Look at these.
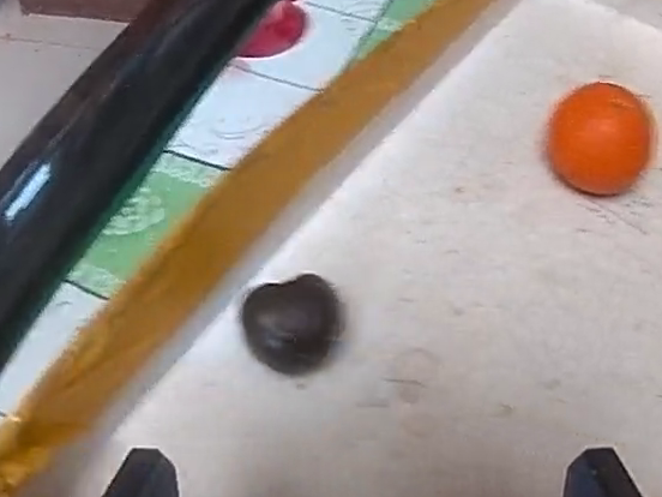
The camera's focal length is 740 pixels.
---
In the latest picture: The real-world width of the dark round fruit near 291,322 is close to 2.7 cm.
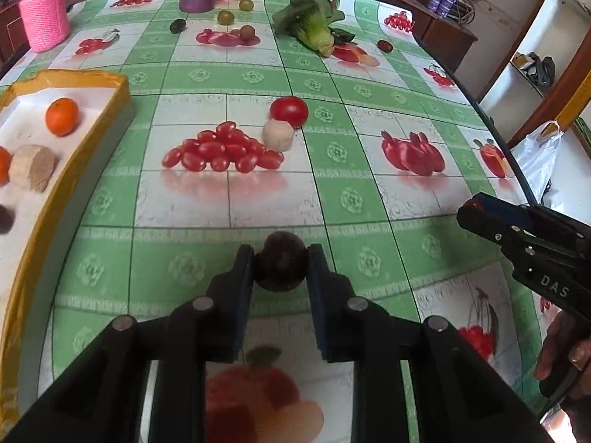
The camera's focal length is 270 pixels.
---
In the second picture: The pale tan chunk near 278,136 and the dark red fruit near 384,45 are 33.6 cm apart.
